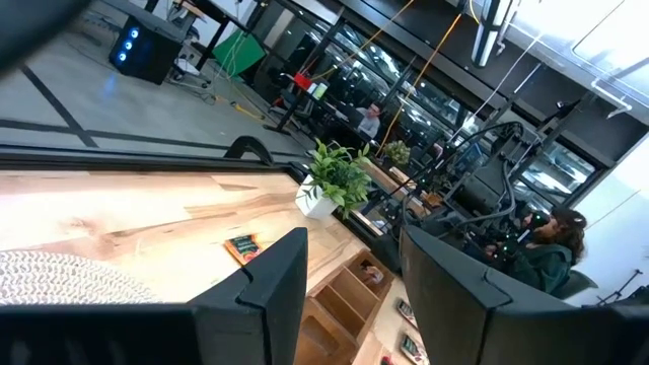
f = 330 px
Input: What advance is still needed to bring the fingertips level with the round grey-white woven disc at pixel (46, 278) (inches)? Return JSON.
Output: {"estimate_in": 4.0}
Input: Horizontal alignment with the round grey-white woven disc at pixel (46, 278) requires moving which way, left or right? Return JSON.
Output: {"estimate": "left"}
